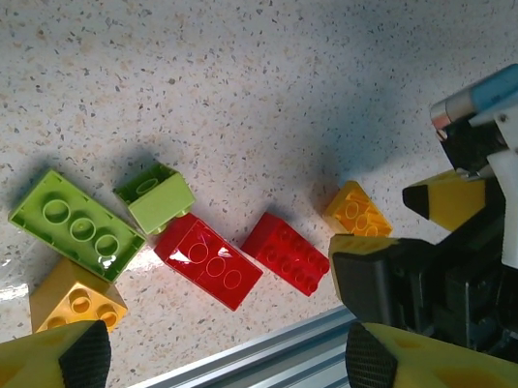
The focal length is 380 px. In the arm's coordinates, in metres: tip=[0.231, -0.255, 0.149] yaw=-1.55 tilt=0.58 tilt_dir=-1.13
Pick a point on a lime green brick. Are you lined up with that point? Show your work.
Lime green brick: at (77, 224)
Going straight down, the gripper lands at: (106, 215)
Gap right in the image ≈ -0.015 m
Gap up in the image ≈ -0.003 m
Image right, in the arm's axes = (cos(yaw), sin(yaw)) = (cos(-1.55), sin(-1.55)) = (0.021, -1.000)
Image up, in the arm's axes = (-sin(yaw), cos(yaw)) = (1.000, 0.021)
Move = gap right × image right + gap up × image up = -0.015 × (0.021, -1.000) + (-0.003) × (1.000, 0.021) = (-0.003, 0.015) m
New position = tip + move = (0.231, -0.255) + (-0.003, 0.015) = (0.228, -0.240) m
Distance to move = √((-0.003)² + 0.015²) = 0.015 m
Lined up (within 0.02 m)? 0.015 < 0.02, so yes
